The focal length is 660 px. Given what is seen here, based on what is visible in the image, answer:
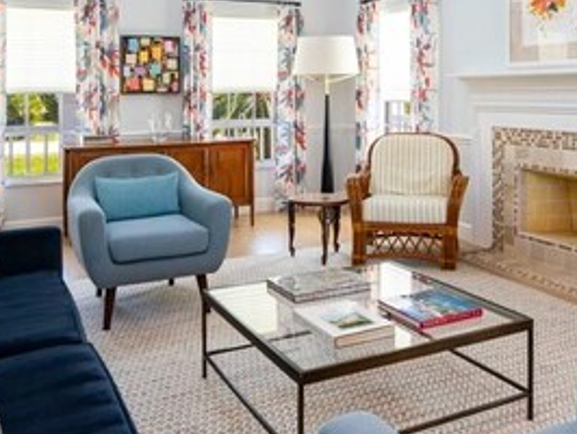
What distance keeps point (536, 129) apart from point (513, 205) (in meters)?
0.63

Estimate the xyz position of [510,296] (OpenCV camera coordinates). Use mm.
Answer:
(1359, 466, 4026)

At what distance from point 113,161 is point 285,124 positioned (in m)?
2.82

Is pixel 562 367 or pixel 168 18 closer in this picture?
pixel 562 367

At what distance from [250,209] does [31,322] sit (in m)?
4.03

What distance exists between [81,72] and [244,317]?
410 centimetres

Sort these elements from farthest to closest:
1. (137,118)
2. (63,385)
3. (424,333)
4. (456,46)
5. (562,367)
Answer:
1. (137,118)
2. (456,46)
3. (562,367)
4. (424,333)
5. (63,385)

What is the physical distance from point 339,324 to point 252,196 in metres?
4.01

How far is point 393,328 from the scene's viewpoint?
2451 millimetres

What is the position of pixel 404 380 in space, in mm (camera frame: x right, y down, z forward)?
(504, 687, 2907)

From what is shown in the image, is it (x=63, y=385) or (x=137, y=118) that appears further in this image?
(x=137, y=118)

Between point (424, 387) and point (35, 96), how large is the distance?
4673 millimetres

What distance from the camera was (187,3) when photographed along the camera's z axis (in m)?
6.19

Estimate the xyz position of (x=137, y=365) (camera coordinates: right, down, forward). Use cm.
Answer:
(-69, 67, 319)

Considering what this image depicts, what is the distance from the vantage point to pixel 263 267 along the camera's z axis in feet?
15.9

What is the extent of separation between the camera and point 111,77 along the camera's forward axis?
600 cm

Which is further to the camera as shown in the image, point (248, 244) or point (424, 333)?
point (248, 244)

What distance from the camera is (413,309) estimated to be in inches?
102

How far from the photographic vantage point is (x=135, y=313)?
391 cm

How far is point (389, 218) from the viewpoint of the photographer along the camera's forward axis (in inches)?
185

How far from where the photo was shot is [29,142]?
609 cm

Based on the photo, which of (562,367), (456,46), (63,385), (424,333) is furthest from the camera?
(456,46)

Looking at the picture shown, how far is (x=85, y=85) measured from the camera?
5.95m
